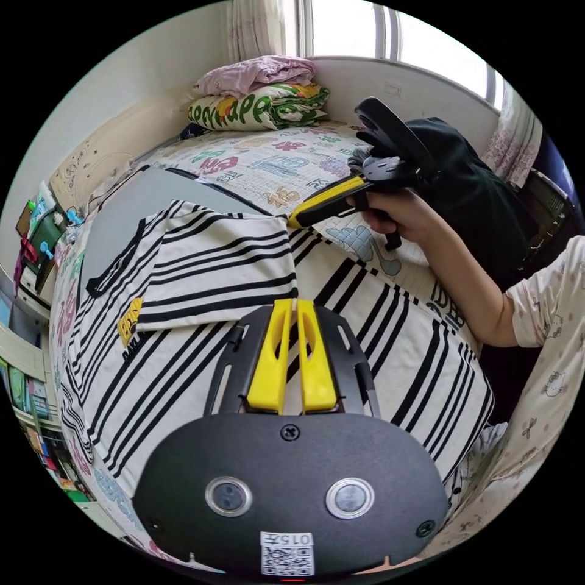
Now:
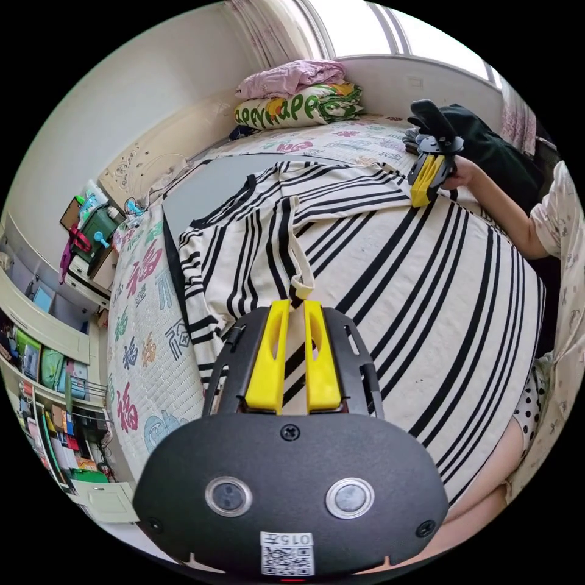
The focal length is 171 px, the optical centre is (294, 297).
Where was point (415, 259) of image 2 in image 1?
hidden
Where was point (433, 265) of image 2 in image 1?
hidden
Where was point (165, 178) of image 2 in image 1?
[107, 183]
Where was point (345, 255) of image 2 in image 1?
[184, 402]
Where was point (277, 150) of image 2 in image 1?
[197, 169]
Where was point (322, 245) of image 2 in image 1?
[165, 381]
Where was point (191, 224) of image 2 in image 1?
[88, 287]
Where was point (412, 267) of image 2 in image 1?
hidden
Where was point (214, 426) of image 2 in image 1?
on the gripper
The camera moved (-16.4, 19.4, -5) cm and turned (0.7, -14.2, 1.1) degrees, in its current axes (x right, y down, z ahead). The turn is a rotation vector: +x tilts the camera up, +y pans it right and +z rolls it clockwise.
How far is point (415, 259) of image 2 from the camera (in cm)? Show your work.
Same point in image 1: hidden, so can't triangulate
Depth ≈ 20.5 cm
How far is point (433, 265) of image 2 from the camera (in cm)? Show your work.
Same point in image 1: hidden, so can't triangulate
Depth ≈ 19.4 cm
